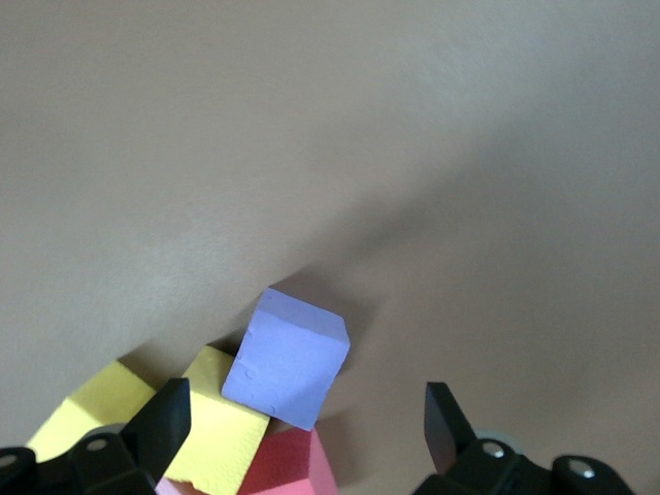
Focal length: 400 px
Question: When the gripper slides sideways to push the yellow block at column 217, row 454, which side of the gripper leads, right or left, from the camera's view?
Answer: left

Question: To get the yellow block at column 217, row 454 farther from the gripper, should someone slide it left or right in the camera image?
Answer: left

